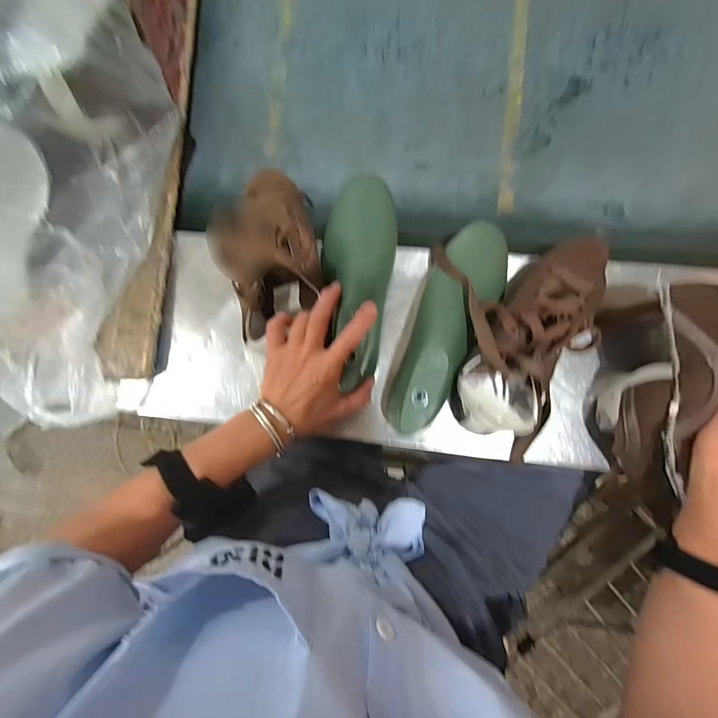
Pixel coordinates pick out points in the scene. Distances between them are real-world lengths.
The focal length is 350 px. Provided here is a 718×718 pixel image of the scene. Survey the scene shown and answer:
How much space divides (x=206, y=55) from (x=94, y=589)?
0.641m

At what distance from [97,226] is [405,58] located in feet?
1.488

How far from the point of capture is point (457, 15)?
474mm

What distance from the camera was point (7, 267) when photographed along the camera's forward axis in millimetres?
386

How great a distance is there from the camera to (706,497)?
297mm

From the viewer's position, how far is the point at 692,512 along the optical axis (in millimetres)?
305

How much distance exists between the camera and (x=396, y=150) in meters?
0.472

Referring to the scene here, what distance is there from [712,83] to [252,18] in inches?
23.76

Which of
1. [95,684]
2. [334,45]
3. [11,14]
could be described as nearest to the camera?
[95,684]

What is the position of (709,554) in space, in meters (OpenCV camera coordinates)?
(0.289, 0.161, 0.291)

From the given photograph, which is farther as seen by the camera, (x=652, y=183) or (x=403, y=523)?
(x=652, y=183)

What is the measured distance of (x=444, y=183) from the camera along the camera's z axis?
1.525 feet

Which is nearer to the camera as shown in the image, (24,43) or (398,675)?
(398,675)

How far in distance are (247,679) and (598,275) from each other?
1.422 ft

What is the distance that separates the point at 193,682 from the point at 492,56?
0.675 meters

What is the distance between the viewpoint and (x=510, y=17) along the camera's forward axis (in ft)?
1.511

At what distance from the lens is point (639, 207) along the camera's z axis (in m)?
0.433

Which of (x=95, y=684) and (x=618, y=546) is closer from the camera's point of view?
(x=95, y=684)

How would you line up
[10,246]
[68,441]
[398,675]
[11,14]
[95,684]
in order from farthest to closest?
[68,441] → [10,246] → [11,14] → [398,675] → [95,684]

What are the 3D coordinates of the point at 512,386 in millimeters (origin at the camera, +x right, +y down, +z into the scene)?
(177, 32, 406)

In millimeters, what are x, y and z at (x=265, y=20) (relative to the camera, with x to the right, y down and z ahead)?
(-132, -478, 498)

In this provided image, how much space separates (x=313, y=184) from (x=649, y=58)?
0.448 metres

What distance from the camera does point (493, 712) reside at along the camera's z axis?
18.9cm
